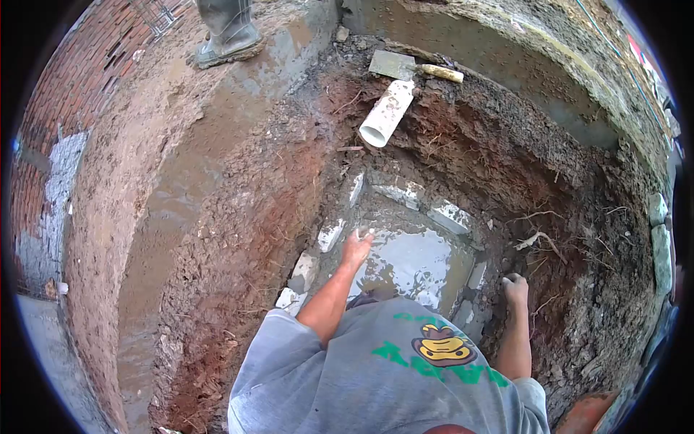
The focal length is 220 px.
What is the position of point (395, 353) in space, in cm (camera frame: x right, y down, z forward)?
(5.5, 16.6, 22.8)

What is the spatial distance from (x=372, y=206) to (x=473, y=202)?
1.764 feet

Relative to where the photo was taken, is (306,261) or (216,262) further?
(306,261)

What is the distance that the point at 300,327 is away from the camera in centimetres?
34.4

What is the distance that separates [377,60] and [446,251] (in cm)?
98.1

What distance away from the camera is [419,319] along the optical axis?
387 mm

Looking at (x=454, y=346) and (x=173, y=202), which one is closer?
(x=454, y=346)

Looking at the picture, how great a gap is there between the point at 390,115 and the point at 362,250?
37.5cm

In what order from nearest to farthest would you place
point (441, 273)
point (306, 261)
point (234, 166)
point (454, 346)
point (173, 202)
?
point (454, 346) < point (173, 202) < point (234, 166) < point (306, 261) < point (441, 273)

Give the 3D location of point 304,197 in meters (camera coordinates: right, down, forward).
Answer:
(-0.161, -0.067, 0.786)

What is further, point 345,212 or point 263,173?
point 345,212

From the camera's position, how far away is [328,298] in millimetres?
429

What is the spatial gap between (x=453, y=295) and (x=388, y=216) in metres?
0.56

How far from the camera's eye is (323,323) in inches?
15.51

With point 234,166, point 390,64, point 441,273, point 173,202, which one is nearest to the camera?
point 173,202

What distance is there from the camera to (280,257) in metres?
0.87

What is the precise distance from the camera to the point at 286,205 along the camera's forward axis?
0.70 meters

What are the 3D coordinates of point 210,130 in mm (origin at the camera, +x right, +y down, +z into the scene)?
(-315, -193, 406)

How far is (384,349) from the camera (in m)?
0.24

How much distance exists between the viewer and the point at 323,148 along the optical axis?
31.11 inches

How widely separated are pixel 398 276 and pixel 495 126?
0.86 m

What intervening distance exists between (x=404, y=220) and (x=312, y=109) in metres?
0.76

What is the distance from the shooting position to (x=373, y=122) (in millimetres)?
574
